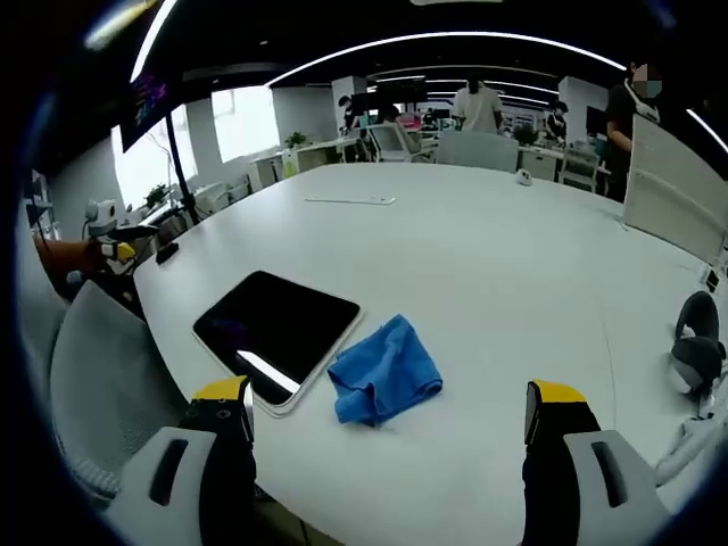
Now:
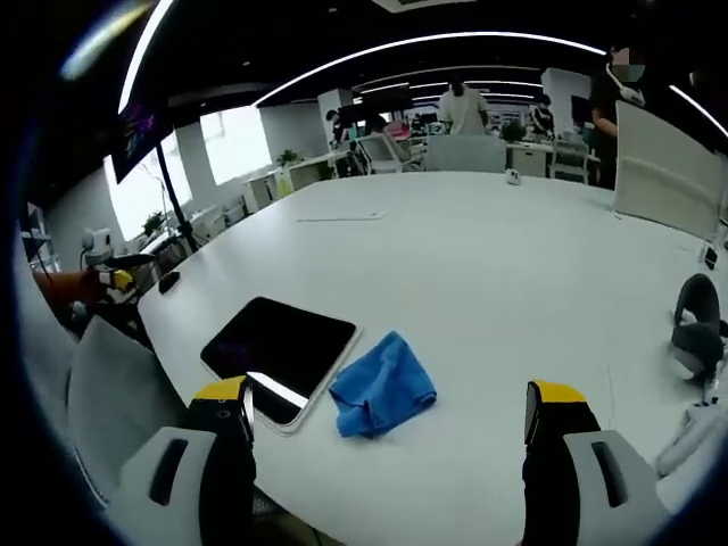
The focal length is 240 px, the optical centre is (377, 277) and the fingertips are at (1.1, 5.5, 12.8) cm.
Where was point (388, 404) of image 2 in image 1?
[391, 390]
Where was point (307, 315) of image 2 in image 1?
[309, 292]
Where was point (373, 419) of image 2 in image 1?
[377, 405]
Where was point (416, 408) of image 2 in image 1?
[420, 396]
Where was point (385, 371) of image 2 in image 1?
[389, 355]
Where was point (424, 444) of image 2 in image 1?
[426, 434]
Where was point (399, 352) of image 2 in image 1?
[405, 336]
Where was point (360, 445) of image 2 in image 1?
[358, 432]
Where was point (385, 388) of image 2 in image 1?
[390, 372]
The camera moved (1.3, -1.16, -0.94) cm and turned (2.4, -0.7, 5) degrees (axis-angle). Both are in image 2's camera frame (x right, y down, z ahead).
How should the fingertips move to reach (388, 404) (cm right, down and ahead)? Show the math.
Same point in image 1: (391, 390)
Lens distortion: small
With the camera's turn undone = (391, 390) rotated by (-2.4, 0.7, -5) degrees = (405, 401)
Disparity in x = 405 - 388 = 17 px
Pixels from centre = 405 - 377 = 28 px
Depth = (focal length * move right - pixels from centre * move ahead) / disparity = (240 * 1.3 - 28 * (-0.94)) / 17 = (312 - (-26.32)) / 17 = 338.32 / 17 = 19.9 cm
Right of the camera ~ 1.0 cm
Down from the camera ~ 11.7 cm
From the fingertips = (right, down, depth) - fingertips = (1.0, 11.7, 19.9) - (1.1, 5.5, 12.8) = (-0.1, 6.2, 7.1) cm
Would the fingertips close on that exact spot? no
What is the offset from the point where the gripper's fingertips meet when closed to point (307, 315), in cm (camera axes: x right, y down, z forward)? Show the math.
Same point in image 1: (309, 292)
Lens distortion: small
With the camera's turn undone = (309, 292) rotated by (-2.4, 0.7, -5) degrees = (314, 308)
Disparity in x = 314 - 307 = 7 px, too small to triangulate
Depth by eye ~ 32.9 cm
Right of the camera ~ -9.9 cm
Down from the camera ~ 5.5 cm
From the fingertips = (right, down, depth) - fingertips = (-9.9, 5.5, 32.9) - (1.1, 5.5, 12.8) = (-11.0, 0.0, 20.1) cm
Would the fingertips close on that exact spot? no
